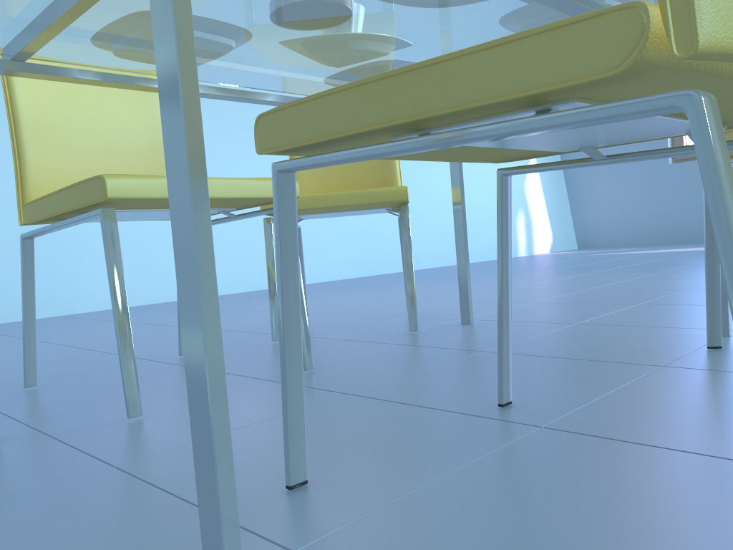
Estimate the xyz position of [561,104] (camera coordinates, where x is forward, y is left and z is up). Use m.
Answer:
(0.43, -0.13, 0.12)

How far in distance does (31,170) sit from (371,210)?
876 millimetres

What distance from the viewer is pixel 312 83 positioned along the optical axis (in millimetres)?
1306

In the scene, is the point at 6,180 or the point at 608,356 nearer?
the point at 608,356

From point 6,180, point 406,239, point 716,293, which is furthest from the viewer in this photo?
point 6,180

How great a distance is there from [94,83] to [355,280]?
3.11 metres

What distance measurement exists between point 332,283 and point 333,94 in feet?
11.2

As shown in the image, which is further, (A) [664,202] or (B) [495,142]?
(A) [664,202]

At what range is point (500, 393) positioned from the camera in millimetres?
883

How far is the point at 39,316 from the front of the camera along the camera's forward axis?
3.07m

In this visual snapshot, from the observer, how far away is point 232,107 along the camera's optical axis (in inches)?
149

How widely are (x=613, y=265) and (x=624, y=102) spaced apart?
3.45m

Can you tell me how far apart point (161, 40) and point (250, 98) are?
0.81 meters

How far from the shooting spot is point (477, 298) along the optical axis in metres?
2.38

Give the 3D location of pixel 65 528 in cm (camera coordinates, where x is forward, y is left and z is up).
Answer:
(60, 28, -24)

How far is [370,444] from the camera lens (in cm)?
77

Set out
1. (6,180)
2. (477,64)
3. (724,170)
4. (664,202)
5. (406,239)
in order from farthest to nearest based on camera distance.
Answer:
1. (664,202)
2. (6,180)
3. (406,239)
4. (477,64)
5. (724,170)

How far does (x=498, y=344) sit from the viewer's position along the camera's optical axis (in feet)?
2.87

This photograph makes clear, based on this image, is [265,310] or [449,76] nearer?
[449,76]

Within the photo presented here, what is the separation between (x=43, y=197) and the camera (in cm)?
113

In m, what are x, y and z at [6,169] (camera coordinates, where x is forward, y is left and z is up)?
(2.98, 1.69, 0.50)

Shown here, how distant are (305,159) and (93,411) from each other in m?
0.71

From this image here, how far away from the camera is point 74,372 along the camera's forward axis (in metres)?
1.45
